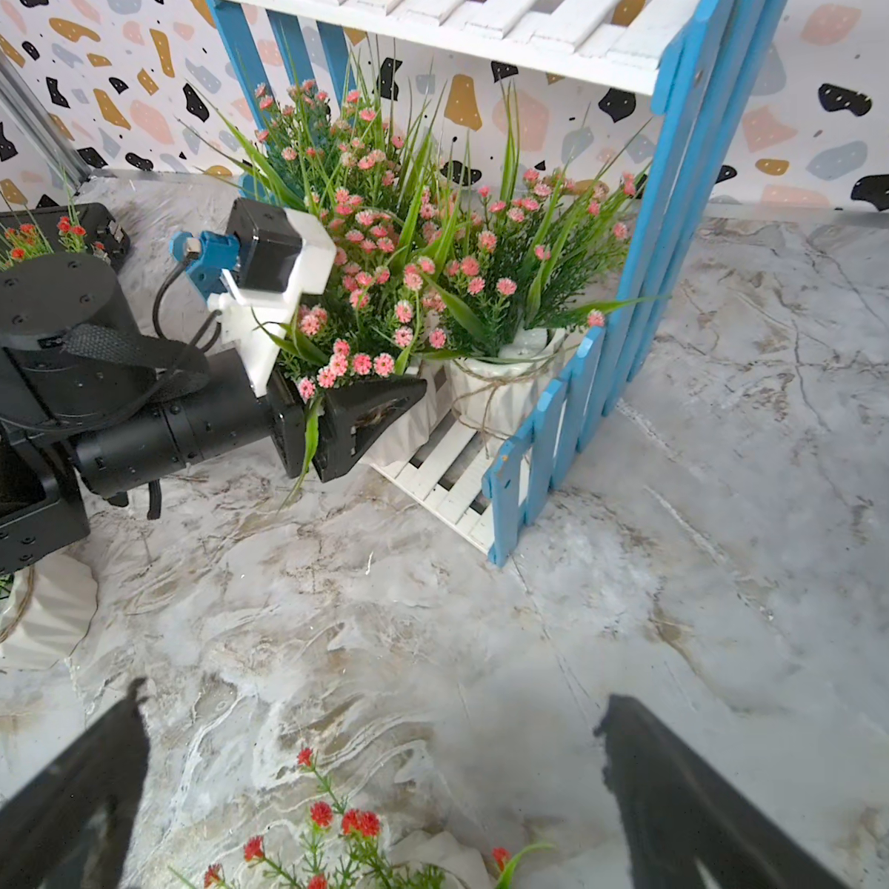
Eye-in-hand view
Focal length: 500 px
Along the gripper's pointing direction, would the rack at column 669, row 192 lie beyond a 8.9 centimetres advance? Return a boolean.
true
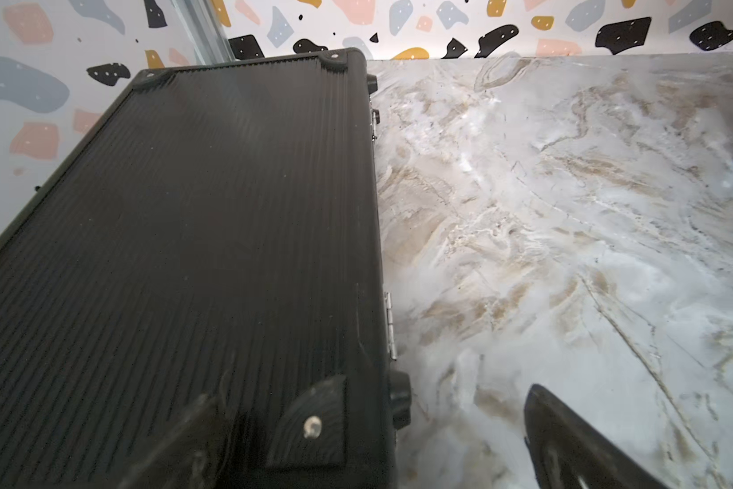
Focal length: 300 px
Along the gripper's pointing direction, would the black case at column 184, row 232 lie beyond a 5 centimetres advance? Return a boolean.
true
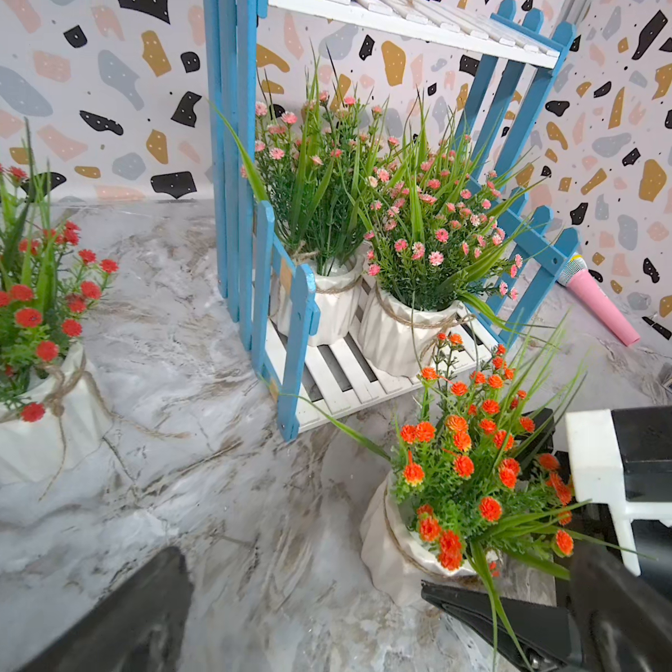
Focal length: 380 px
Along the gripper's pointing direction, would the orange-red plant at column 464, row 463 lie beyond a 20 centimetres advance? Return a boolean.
false
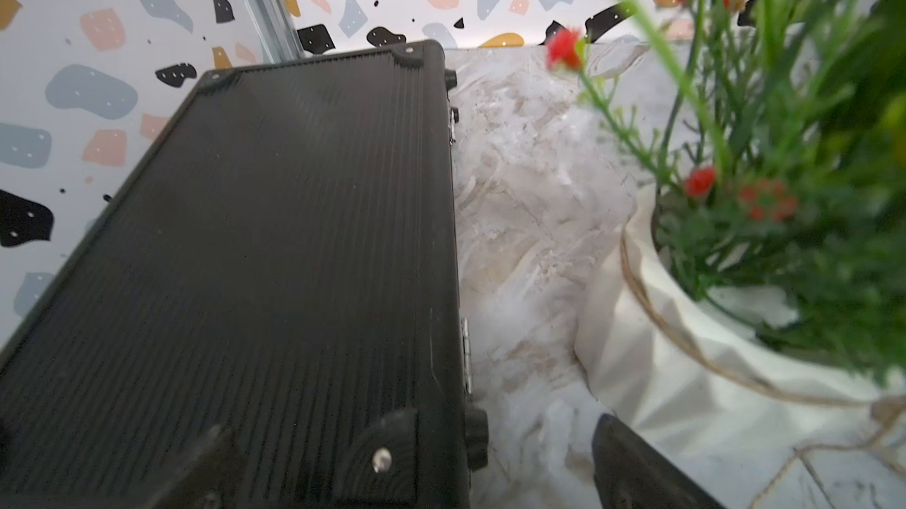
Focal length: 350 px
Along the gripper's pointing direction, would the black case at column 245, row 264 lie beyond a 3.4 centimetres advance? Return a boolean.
true
